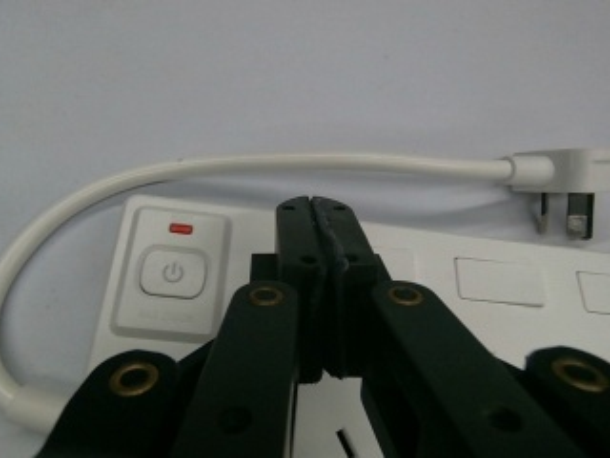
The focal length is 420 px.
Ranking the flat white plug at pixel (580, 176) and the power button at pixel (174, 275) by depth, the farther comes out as the flat white plug.
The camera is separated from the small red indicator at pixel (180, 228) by 12.2 cm.
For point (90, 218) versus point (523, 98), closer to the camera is point (90, 218).
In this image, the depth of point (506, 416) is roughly 5.2 cm.
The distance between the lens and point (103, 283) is 13.8 cm.
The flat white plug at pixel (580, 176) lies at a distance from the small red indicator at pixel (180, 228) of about 14.0 cm.
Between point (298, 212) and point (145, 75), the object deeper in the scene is point (145, 75).
